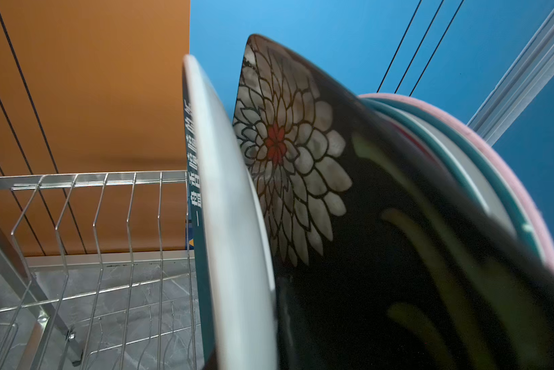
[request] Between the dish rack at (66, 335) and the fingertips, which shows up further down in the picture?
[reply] The dish rack at (66, 335)
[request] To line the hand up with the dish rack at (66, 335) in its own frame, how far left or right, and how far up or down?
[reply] Left by 26.4 cm / down by 24.6 cm
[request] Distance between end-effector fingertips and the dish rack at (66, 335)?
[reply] Around 37.9 cm
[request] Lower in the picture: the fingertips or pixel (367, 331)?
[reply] Pixel (367, 331)
